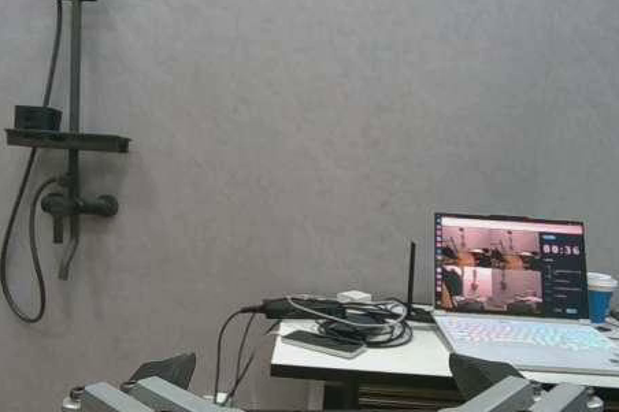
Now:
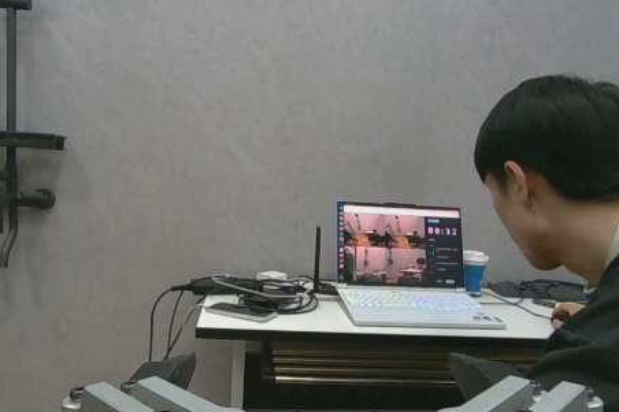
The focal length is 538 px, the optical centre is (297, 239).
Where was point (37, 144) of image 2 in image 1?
[100, 147]
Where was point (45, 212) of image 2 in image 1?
[108, 220]
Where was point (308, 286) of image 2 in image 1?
[399, 311]
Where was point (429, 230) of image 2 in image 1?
[545, 248]
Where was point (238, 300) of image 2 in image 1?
[318, 328]
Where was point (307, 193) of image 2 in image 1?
[396, 202]
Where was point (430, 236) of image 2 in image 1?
[547, 255]
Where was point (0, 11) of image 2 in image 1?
[65, 3]
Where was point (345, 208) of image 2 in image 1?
[444, 221]
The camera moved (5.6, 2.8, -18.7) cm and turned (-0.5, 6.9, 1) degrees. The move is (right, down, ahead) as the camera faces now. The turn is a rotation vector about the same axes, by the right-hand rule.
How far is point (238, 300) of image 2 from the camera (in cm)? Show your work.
Same point in image 1: (318, 328)
Lens distortion: small
Without the rotation = (318, 328) rotated by (0.5, -6.9, -1) degrees = (255, 324)
Disparity in y = 324 - 300 = 24 px
Pixels from centre = 324 - 239 = 85 px
Depth = (focal length · move down - pixels from centre · move ahead) / disparity = (538 · 2.8 - 85 · (-18.7)) / 24 = (1506.4 - (-1589.5)) / 24 = 3095.9 / 24 = 129.0 cm
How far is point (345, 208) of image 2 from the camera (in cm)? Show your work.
Same point in image 1: (444, 221)
Lens distortion: small
Without the rotation = (444, 221) rotated by (0.5, -6.9, -1) degrees = (376, 215)
Disparity in x = 376 - 345 = 31 px
Pixels from centre = 376 - 297 = 79 px
Depth = (focal length · move right - pixels from centre · move ahead) / disparity = (538 · 5.6 - 79 · (-18.7)) / 31 = (3012.8 - (-1477.3)) / 31 = 4490.1 / 31 = 144.8 cm
